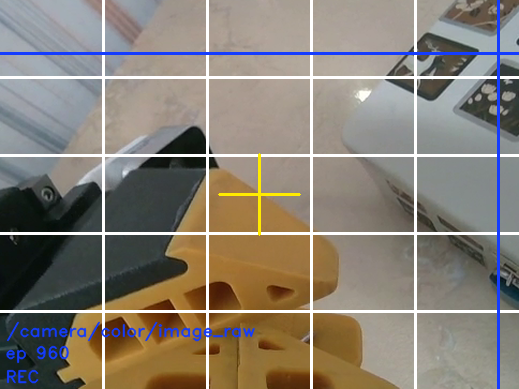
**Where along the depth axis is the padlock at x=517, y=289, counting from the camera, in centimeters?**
Looks like 23.0 centimetres.

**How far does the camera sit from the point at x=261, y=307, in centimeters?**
The depth is 9.0 centimetres.

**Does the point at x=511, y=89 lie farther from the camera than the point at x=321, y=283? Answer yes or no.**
yes

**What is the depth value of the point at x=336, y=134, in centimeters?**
It's about 37.5 centimetres away.

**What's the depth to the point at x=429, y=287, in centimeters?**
Approximately 28.5 centimetres.

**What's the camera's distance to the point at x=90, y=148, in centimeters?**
The camera is 57.4 centimetres from the point at x=90, y=148.

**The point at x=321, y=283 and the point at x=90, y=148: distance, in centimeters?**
My estimate is 54.9 centimetres.

